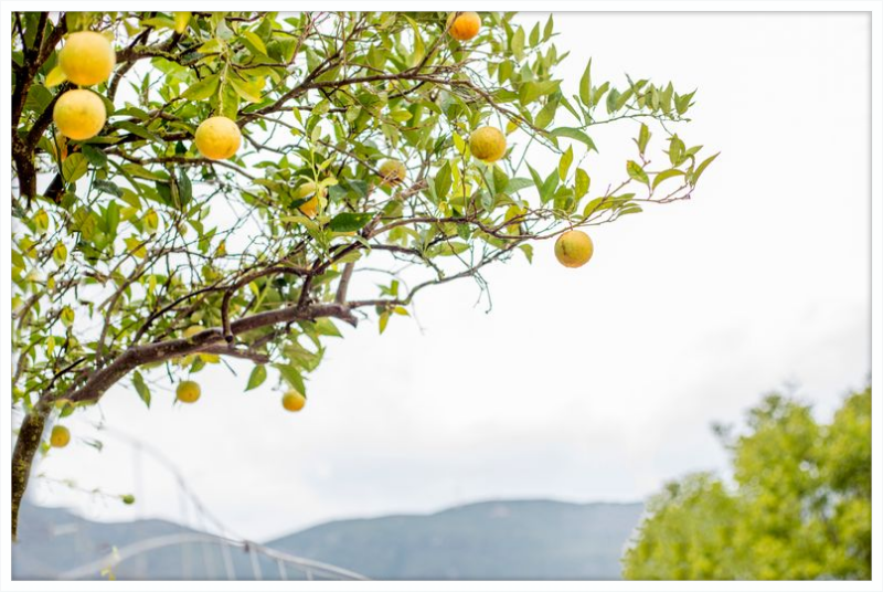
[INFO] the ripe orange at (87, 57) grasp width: 0.07 metres
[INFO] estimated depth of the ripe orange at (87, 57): 1.60 metres
